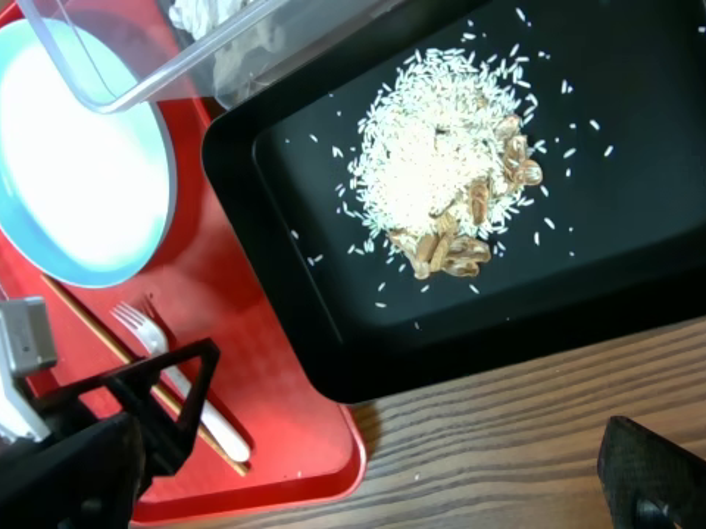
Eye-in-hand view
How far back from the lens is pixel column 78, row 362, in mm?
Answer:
430 millimeters
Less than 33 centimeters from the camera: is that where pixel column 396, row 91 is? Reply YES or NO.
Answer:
YES
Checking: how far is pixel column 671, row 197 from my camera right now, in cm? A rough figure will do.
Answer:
24 centimeters
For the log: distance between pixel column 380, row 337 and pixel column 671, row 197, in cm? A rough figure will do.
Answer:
19 centimeters
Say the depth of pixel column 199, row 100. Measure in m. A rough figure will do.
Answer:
0.30 meters
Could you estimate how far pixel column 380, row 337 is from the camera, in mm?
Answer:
318 millimeters
